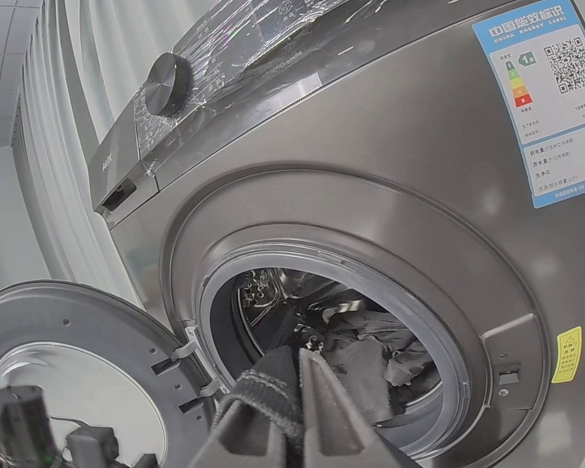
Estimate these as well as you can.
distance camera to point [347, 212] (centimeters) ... 19.3
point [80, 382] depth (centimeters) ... 29.7
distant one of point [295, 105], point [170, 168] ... point [170, 168]
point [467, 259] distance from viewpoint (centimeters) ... 16.0
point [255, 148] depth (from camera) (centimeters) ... 20.2
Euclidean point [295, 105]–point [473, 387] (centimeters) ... 27.1
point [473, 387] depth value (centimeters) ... 18.7
